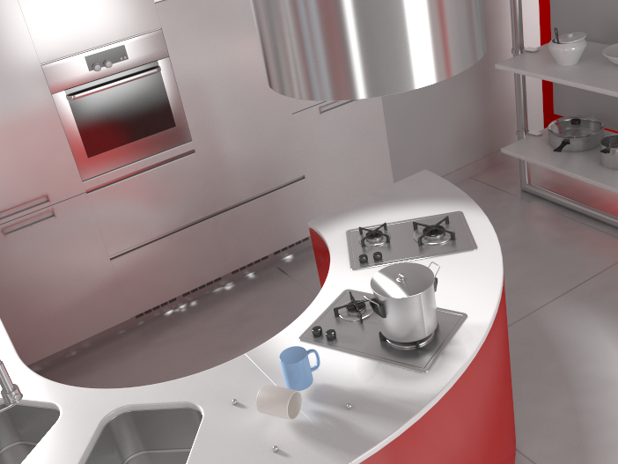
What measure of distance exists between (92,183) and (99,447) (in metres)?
1.90

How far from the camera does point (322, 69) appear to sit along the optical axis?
6.58 feet

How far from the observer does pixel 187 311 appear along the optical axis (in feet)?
14.4

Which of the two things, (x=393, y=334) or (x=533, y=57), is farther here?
(x=533, y=57)

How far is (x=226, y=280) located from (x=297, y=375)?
2409 mm

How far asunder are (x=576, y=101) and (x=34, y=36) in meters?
3.06

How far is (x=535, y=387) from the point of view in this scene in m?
3.34

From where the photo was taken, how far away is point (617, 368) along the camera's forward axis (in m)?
3.35

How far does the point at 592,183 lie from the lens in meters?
3.99

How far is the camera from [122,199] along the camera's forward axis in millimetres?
4003

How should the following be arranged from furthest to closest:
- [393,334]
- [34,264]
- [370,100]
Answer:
[370,100], [34,264], [393,334]

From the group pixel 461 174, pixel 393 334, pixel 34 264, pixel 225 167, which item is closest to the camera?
pixel 393 334

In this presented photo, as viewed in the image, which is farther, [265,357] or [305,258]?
[305,258]

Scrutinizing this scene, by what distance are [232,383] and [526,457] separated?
1.34 metres

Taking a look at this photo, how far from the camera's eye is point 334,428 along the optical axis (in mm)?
2086

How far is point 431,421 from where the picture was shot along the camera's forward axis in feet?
6.99

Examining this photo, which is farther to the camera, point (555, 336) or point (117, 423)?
point (555, 336)

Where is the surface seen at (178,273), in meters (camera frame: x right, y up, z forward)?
(-0.72, -0.23, 4.31)

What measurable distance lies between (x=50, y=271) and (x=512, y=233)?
8.30 ft

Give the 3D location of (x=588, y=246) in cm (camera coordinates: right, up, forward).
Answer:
(152, -8, 422)

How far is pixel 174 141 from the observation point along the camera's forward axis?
13.3 ft

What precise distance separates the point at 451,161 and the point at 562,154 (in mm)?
907

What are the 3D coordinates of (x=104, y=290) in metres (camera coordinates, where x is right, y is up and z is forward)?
(-1.07, -0.31, 4.12)
